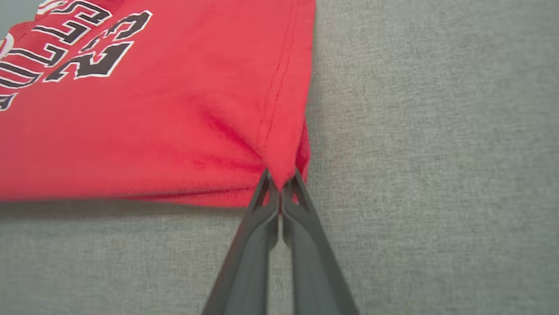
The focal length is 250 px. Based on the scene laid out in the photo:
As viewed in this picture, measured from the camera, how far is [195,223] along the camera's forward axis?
0.459 ft

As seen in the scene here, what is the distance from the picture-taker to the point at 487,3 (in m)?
0.147

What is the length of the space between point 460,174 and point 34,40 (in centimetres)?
35.4

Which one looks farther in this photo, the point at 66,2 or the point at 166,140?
the point at 66,2

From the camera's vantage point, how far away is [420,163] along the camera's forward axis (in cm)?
12.1

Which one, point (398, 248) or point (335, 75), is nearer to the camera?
point (398, 248)

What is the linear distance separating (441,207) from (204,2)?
210 millimetres

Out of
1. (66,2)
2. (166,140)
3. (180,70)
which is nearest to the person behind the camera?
(166,140)

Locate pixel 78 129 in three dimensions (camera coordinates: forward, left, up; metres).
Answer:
(0.152, 0.125, 0.017)

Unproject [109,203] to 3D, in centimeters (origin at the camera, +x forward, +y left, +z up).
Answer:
(15.9, 10.9, -2.9)

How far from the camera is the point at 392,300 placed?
0.106 meters

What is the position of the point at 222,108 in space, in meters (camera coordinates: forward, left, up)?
(0.135, 0.030, 0.026)

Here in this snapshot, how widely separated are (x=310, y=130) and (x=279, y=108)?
23 millimetres

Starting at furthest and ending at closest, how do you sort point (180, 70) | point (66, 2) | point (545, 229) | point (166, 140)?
point (66, 2) > point (180, 70) > point (166, 140) > point (545, 229)

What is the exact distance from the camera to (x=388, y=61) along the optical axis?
146 millimetres

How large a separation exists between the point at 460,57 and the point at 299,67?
0.086m

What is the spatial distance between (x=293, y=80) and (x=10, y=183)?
180mm

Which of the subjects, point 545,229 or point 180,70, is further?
point 180,70

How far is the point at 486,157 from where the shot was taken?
114 millimetres

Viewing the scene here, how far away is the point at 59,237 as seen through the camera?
161mm

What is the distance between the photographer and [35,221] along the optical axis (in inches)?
6.74

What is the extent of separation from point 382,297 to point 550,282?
0.061 metres

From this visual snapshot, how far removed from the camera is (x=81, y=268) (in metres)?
0.150
